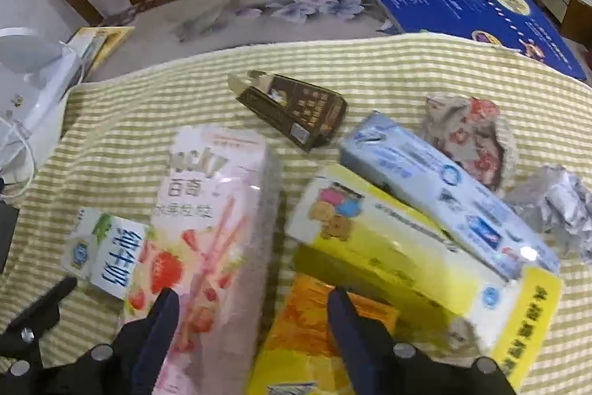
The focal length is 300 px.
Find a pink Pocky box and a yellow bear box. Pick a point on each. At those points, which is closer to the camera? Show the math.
Pink Pocky box: pixel (217, 213), depth ≈ 14.7 cm
Yellow bear box: pixel (392, 242), depth ≈ 12.5 cm
Depths: 12.5 < 14.7
Closer to the camera: yellow bear box
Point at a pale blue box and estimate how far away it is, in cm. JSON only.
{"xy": [441, 184], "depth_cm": 12.8}
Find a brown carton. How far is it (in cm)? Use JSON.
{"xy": [295, 106], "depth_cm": 20.5}
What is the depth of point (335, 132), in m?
0.205
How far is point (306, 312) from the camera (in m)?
0.138
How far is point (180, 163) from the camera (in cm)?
16.5
